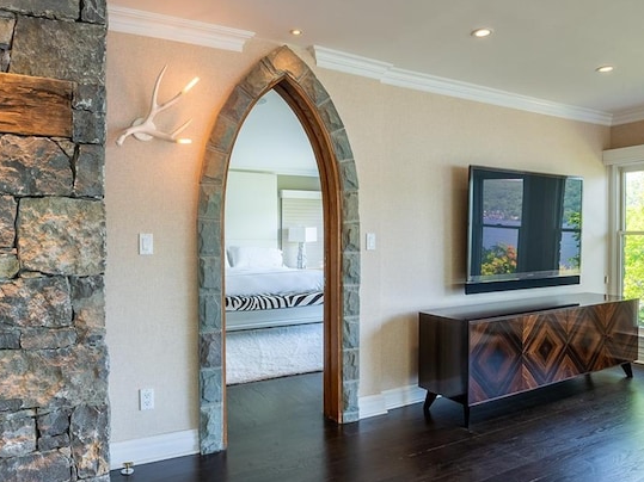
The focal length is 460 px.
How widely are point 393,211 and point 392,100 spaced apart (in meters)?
0.83

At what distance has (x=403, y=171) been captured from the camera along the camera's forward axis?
137 inches

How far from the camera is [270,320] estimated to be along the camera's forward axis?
5759 millimetres

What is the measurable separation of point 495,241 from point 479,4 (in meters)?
1.96

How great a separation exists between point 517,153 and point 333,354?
249 cm

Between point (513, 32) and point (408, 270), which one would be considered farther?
point (408, 270)

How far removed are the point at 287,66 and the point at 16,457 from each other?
2.42m

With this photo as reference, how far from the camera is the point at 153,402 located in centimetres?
262

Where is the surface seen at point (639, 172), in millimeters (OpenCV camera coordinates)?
(3242, -702, 4726)

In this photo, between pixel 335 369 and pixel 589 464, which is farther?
pixel 335 369

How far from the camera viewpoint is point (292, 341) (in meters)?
5.30

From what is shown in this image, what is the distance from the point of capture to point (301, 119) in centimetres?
317

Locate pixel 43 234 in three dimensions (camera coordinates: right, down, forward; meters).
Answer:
(-0.92, -0.02, 1.51)

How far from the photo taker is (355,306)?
10.5ft

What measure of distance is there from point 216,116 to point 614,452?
3.10 meters

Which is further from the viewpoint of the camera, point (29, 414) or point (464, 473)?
point (464, 473)

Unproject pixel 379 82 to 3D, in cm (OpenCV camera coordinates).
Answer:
(42, -115, 333)

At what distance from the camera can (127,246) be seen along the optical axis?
2547 millimetres

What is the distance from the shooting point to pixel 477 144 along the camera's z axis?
3887 mm

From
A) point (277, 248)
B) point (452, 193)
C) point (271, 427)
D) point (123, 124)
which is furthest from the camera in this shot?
point (277, 248)

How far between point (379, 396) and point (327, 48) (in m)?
2.45

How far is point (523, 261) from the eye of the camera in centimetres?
399

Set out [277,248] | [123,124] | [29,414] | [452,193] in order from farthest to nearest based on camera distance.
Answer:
1. [277,248]
2. [452,193]
3. [123,124]
4. [29,414]
